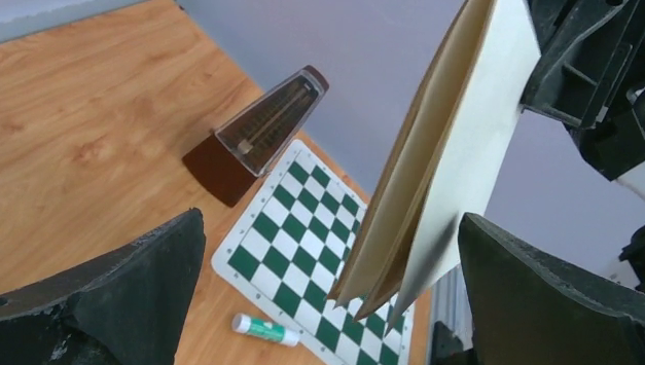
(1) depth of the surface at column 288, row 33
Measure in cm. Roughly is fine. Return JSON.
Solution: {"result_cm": 81}
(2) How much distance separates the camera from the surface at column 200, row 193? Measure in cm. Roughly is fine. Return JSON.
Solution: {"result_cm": 58}
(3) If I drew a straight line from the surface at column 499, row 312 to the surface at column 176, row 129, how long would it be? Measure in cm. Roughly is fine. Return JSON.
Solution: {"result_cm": 56}
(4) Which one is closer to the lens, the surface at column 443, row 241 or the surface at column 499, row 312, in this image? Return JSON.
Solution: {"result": "surface at column 499, row 312"}
